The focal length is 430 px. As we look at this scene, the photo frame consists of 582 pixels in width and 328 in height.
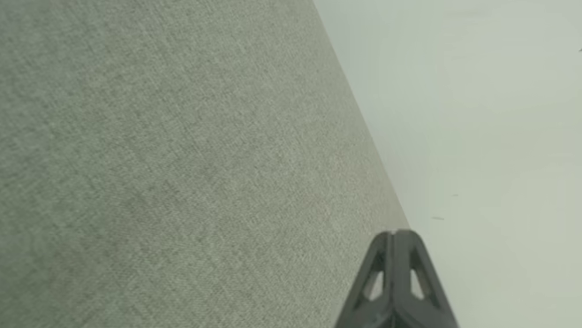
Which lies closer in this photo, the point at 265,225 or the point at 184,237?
the point at 184,237

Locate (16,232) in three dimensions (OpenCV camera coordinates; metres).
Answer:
(-0.082, 0.022, 0.146)

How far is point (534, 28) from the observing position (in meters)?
0.518

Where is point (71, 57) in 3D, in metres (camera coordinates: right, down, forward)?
(-0.078, -0.038, 0.183)

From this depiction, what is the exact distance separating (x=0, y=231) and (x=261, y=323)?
0.375 feet

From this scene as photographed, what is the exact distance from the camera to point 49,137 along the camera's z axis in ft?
0.542

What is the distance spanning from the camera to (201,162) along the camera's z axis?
218 mm

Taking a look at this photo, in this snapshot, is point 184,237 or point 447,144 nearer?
point 184,237

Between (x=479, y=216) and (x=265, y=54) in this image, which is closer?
(x=265, y=54)

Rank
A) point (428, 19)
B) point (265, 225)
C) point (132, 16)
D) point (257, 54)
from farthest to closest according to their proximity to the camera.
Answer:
point (428, 19) > point (257, 54) > point (265, 225) > point (132, 16)

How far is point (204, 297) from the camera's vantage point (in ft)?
0.625

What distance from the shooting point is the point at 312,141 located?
335mm

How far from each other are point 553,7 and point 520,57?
0.225 feet

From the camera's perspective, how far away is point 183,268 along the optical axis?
188 mm

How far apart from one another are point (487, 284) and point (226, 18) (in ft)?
1.928

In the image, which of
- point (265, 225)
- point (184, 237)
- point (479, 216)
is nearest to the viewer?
point (184, 237)

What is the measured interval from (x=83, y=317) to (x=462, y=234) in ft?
1.955

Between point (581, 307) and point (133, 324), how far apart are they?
726mm

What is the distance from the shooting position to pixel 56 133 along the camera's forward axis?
167mm

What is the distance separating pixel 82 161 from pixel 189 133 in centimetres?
5.7

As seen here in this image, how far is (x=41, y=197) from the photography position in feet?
0.511

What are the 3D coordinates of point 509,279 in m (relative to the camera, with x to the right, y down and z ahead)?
(0.359, 0.188, 0.638)

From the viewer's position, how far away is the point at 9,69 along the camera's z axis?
0.163 metres
